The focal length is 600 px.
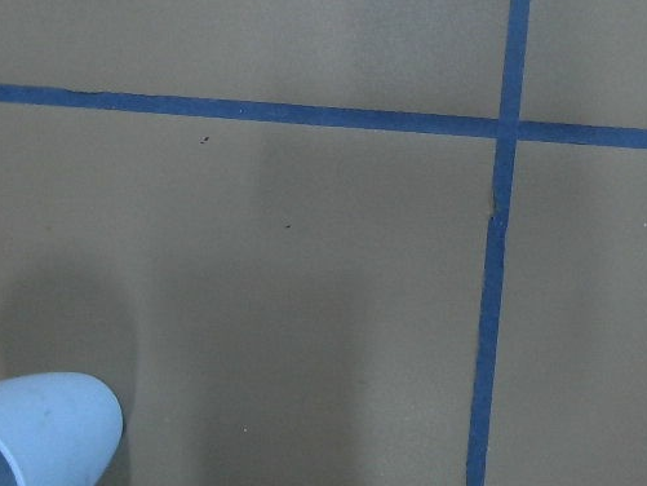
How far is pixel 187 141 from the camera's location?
0.322 m

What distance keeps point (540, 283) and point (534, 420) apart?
7.1cm

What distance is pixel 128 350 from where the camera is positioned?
1.085ft

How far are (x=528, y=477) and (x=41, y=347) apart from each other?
0.886ft

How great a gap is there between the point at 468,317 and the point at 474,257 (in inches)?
1.22

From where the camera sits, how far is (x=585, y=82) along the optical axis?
29.7 cm

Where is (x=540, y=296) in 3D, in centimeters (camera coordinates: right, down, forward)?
(11.1, 2.8, 30.4)

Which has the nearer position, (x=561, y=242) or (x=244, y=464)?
(x=561, y=242)

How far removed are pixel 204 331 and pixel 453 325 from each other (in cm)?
13.3

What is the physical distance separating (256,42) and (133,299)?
0.153 meters

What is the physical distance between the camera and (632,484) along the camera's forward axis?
302 mm

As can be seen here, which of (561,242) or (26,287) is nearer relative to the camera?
(561,242)

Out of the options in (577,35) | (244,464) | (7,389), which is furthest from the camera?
(244,464)

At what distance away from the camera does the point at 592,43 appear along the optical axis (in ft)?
0.970

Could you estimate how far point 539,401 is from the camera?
0.306 metres

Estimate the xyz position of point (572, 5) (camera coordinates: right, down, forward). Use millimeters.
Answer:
(127, -121, 296)

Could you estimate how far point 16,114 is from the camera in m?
0.333

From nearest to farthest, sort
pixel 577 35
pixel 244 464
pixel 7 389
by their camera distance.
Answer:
pixel 7 389 → pixel 577 35 → pixel 244 464

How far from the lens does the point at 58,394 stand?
282mm

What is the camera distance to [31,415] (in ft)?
0.840

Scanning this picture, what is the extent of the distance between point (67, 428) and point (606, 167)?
284 millimetres

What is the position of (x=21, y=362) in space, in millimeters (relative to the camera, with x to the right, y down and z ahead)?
(-167, 66, 338)

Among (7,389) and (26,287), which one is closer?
(7,389)
